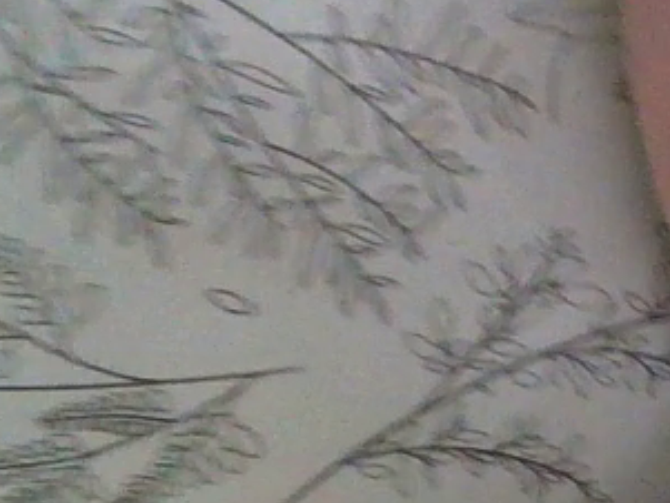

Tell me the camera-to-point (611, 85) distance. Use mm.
117
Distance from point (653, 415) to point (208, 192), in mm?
66
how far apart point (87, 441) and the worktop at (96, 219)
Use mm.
27
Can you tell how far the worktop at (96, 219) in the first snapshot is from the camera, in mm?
113
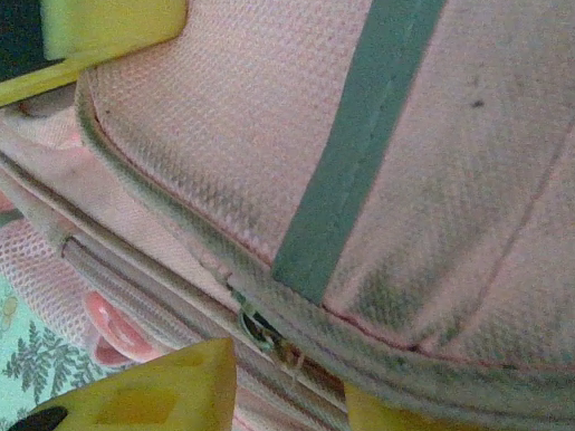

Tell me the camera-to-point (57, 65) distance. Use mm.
86
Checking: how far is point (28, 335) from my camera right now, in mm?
246
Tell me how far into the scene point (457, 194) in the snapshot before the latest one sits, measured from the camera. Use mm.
115
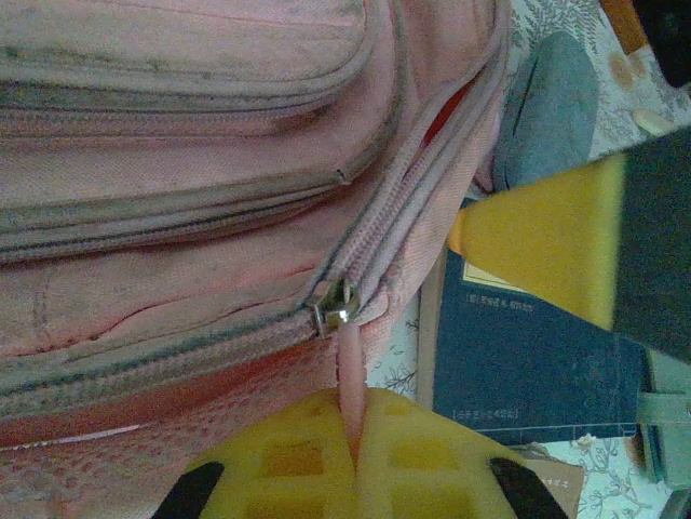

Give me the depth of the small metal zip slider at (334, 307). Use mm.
100
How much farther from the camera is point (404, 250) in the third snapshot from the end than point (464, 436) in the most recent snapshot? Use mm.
44
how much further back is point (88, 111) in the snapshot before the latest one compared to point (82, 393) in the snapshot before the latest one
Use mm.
28
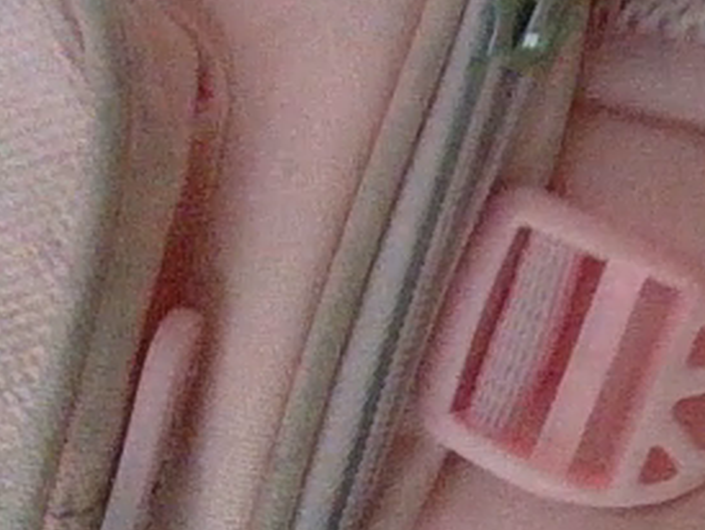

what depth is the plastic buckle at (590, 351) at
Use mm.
117
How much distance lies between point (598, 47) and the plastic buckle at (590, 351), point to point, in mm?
38
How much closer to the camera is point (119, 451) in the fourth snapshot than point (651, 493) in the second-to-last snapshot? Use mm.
164
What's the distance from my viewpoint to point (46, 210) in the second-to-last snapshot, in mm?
127
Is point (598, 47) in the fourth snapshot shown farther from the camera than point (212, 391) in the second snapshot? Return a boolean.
true
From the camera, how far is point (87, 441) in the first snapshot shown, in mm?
110
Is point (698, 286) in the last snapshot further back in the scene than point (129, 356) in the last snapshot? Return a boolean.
false
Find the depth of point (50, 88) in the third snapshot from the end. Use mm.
109
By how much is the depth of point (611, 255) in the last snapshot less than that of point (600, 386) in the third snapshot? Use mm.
157
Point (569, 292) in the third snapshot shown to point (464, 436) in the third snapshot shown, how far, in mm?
39
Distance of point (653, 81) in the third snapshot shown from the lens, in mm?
435
